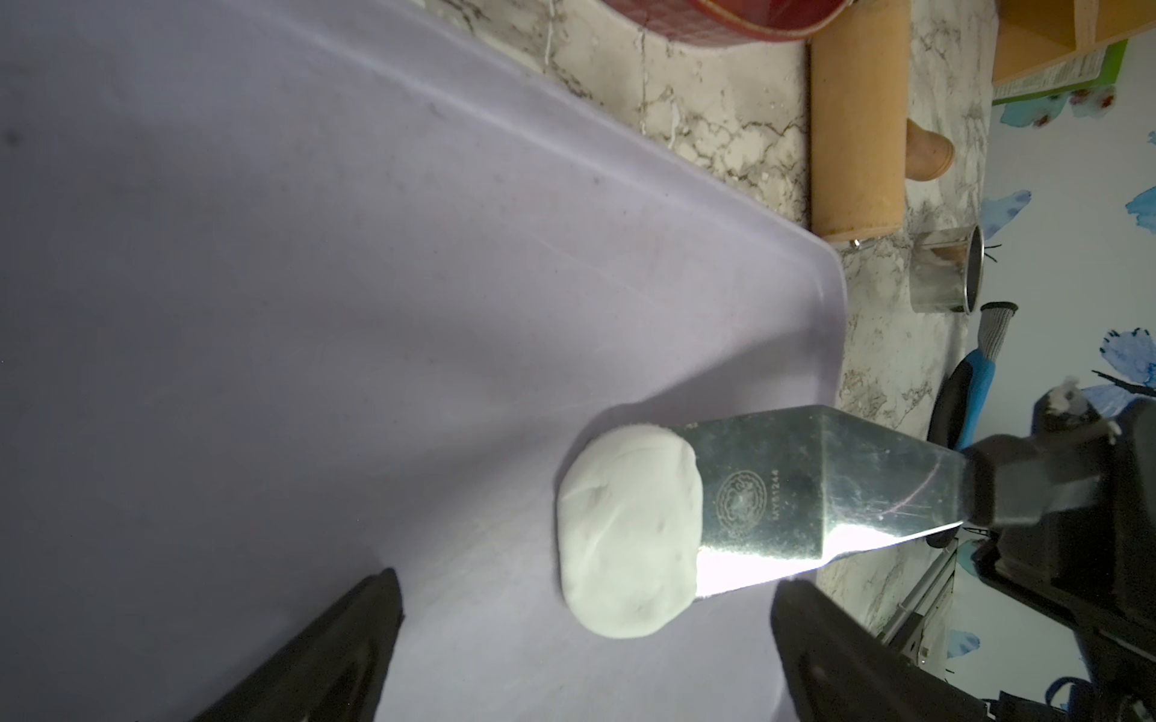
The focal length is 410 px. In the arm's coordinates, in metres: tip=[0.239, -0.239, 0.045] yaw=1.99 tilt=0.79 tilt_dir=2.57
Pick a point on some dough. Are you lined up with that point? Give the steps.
Dough: pixel (625, 531)
Spot straight below the gripper: (514, 545)
Offset right in the picture ≈ 0.030 m
Offset up in the picture ≈ 0.001 m
Picture right, in the arm's axes = (cos(yaw), sin(yaw)) = (cos(1.99), sin(1.99)) = (-0.407, 0.913)
Picture up, in the arm's axes = (-sin(yaw), cos(yaw)) = (-0.913, -0.407)
Move = offset right * picture right + offset up * picture up = 0.030 * (-0.407, 0.913) + 0.001 * (-0.913, -0.407) = (-0.013, 0.027) m
New position = tip + move = (0.239, -0.239) + (-0.013, 0.027) = (0.226, -0.212) m
Distance to move = sqrt((-0.013)^2 + 0.027^2) = 0.030 m
Lined up (within 0.02 m)? 0.030 >= 0.02, so no
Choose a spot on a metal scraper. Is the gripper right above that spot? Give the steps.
Metal scraper: pixel (813, 487)
Spot straight below the gripper: (514, 545)
Offset right in the picture ≈ 0.089 m
Offset up in the picture ≈ 0.008 m
Picture right, in the arm's axes = (cos(yaw), sin(yaw)) = (cos(1.99), sin(1.99)) = (-0.407, 0.913)
Picture up, in the arm's axes = (-sin(yaw), cos(yaw)) = (-0.913, -0.407)
Move = offset right * picture right + offset up * picture up = 0.089 * (-0.407, 0.913) + 0.008 * (-0.913, -0.407) = (-0.044, 0.078) m
New position = tip + move = (0.239, -0.239) + (-0.044, 0.078) = (0.195, -0.161) m
Distance to move = sqrt((-0.044)^2 + 0.078^2) = 0.090 m
Lined up (within 0.02 m)? 0.090 >= 0.02, so no
